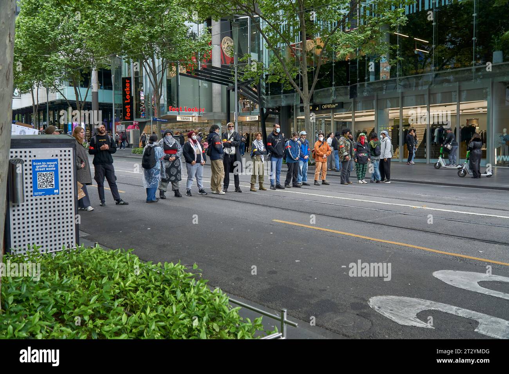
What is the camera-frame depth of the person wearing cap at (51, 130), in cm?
1047.7
